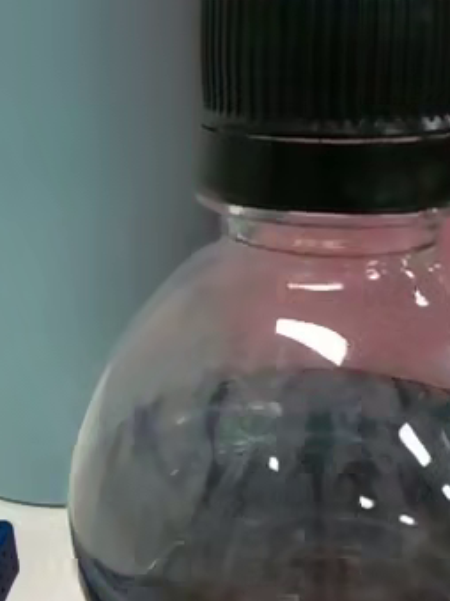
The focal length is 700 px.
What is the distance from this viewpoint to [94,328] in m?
0.25

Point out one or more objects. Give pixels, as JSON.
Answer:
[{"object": "bottle", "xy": [325, 545]}]

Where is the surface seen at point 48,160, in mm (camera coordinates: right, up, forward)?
(-54, 43, 220)

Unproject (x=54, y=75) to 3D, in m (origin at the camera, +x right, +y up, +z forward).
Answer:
(-0.050, 0.066, 0.210)

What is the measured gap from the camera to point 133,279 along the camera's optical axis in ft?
0.80

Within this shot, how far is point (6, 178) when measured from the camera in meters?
0.22

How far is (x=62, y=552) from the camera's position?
25.3 centimetres

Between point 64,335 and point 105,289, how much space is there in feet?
0.07

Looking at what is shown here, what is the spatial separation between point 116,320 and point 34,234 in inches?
1.57

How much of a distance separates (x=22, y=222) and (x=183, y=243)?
0.05 metres

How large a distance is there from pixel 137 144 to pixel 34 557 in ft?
0.49

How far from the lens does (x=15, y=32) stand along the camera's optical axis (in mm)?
204

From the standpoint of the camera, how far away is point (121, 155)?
0.23 meters

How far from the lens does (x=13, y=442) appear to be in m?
0.27

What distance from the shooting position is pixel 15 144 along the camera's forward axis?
0.22 meters
